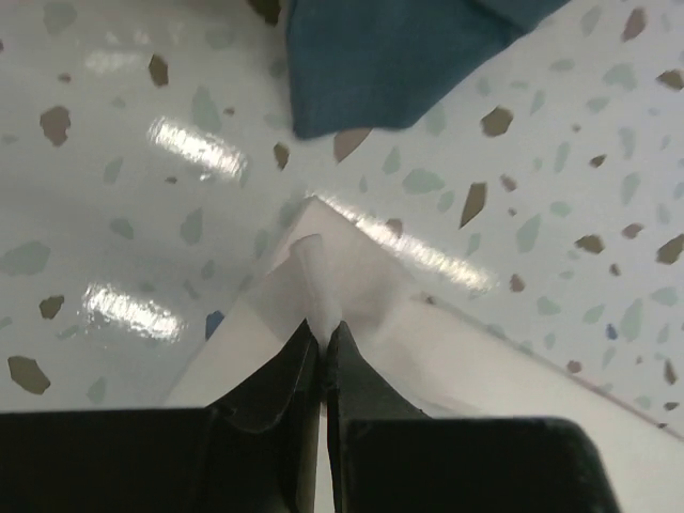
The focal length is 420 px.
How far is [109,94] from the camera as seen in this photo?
0.18m

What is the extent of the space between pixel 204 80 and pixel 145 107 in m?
0.03

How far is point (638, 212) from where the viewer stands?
0.802ft

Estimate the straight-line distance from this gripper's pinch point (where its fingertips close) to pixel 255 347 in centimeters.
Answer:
7.3

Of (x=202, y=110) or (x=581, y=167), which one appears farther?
(x=581, y=167)

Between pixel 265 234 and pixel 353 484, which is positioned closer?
pixel 353 484

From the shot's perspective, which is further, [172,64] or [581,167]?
[581,167]

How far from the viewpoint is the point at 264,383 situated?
0.292 ft

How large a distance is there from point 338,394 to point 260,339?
0.13 metres

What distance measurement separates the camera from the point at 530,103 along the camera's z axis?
224mm

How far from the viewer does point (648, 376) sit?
0.26 m

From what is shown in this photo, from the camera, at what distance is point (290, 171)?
0.665 ft

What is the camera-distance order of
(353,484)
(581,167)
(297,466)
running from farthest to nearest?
(581,167) → (297,466) → (353,484)

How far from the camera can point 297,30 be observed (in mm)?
152

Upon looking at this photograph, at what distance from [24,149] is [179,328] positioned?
0.338ft

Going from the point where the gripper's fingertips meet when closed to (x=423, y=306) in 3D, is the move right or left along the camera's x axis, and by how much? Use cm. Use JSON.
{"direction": "right", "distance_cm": 4.8}

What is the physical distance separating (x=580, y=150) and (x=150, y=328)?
0.25 meters

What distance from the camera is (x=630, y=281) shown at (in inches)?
9.76

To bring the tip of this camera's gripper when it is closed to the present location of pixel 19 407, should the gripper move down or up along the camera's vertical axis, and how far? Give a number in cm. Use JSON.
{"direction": "down", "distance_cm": 4.3}

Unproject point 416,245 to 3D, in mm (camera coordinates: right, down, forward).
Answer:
(35, -8, 219)

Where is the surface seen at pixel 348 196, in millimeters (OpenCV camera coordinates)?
(0, -32, 209)

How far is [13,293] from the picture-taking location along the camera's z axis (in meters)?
0.18

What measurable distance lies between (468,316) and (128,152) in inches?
7.44

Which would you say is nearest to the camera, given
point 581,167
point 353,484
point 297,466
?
point 353,484

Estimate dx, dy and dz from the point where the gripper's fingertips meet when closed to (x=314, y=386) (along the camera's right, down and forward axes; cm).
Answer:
(0.1, 0.2, -6.1)

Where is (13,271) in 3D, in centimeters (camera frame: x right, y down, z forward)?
(-15.0, 0.5, 18.3)

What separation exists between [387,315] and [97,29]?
0.19m
